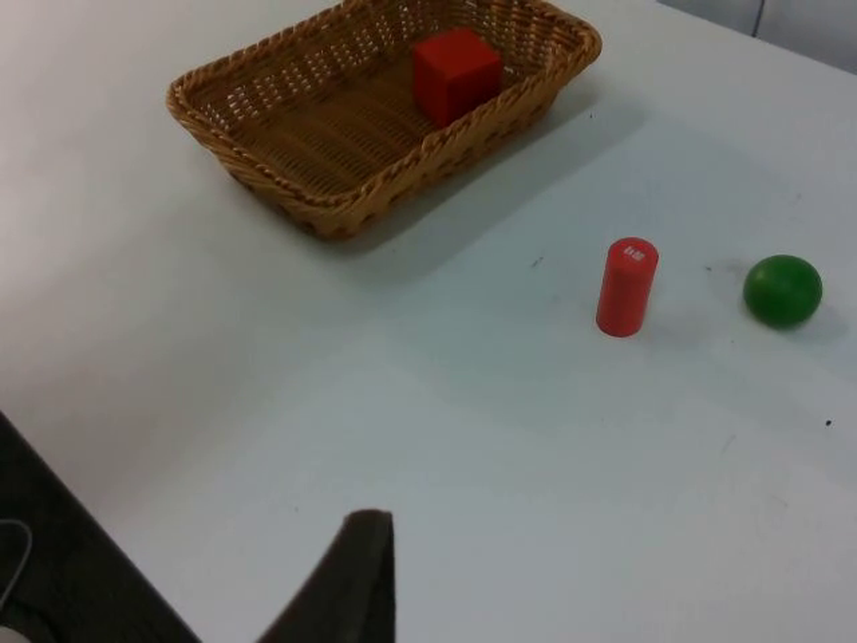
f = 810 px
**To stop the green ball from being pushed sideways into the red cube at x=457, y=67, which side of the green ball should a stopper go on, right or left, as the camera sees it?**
left

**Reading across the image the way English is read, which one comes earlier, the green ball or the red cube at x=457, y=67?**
the red cube

